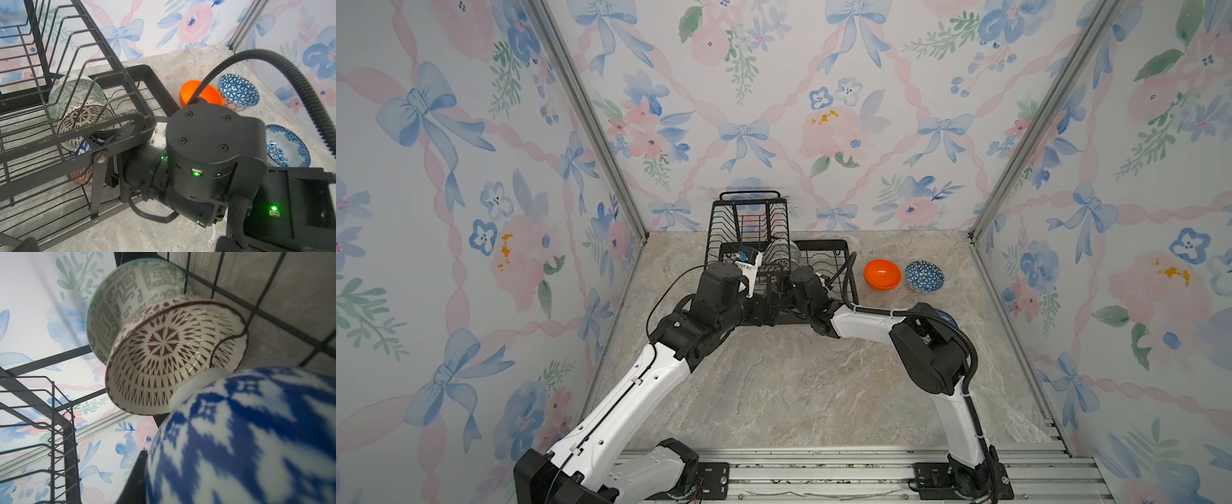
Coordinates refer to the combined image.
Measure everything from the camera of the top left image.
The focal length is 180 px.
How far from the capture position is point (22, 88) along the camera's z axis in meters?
0.403

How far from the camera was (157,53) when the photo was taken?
67.1 centimetres

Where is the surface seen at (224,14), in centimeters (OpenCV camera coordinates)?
(17.9, -35.5, 72.1)

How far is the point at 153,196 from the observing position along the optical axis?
201 millimetres

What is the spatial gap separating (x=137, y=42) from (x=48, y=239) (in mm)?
542

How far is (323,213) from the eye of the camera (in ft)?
0.539

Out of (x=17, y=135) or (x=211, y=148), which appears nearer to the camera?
(x=211, y=148)

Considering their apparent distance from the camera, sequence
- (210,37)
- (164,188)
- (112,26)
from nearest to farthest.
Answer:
(164,188), (112,26), (210,37)

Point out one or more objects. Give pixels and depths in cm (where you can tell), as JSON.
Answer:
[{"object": "brown-lattice bowl", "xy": [82, 121]}, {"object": "blue floral bowl", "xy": [285, 147], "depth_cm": 54.4}, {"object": "grey-green bowl", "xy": [76, 93]}]

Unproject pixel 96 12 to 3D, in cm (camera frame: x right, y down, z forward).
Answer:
(-18.2, -26.4, 45.0)

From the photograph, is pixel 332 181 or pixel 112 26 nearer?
pixel 332 181

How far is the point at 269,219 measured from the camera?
169 mm

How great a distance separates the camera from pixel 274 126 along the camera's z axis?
53.2 centimetres

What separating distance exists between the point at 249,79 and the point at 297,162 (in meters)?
0.316

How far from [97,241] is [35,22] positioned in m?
0.354

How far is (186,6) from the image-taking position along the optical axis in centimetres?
60.3

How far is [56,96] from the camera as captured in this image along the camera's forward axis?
0.310 m

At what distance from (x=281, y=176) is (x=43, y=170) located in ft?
0.689
